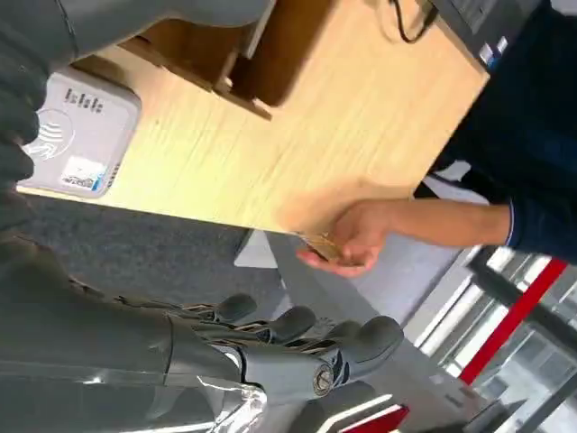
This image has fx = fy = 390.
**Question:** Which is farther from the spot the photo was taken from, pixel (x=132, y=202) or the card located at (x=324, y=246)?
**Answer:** The card located at (x=324, y=246) is more distant.

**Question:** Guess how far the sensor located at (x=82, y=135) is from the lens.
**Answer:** The sensor located at (x=82, y=135) sits about 26.1 cm away.

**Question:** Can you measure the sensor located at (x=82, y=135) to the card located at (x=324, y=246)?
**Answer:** Somewhere around 34.9 cm.

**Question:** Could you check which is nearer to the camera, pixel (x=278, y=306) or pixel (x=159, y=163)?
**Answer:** Pixel (x=159, y=163) is nearer.

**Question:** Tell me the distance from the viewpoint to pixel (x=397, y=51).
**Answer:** I'd estimate 42.0 cm.

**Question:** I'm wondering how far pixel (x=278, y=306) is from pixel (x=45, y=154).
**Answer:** It's about 187.8 cm.

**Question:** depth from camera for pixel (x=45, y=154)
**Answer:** Around 25.4 cm.

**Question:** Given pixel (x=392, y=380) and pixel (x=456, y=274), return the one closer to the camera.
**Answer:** Looks like pixel (x=392, y=380).

